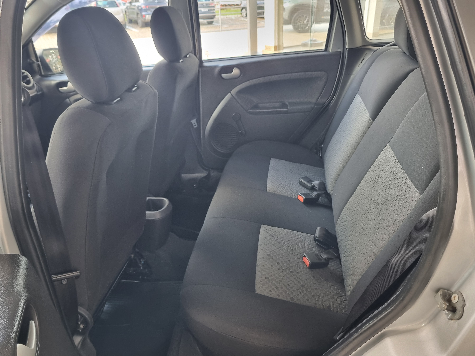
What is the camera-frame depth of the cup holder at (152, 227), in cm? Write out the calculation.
Edges: (162, 197), (150, 251)
True size across the line of sight ≈ 26.1 cm
Apparent size = √((162 − 150)² + (251 − 197)²) = 55 px
Focal length ≈ 360 px
Distance = focal length × true size ÷ apparent size = 360 × 26.1 ÷ 55 = 170.8 cm
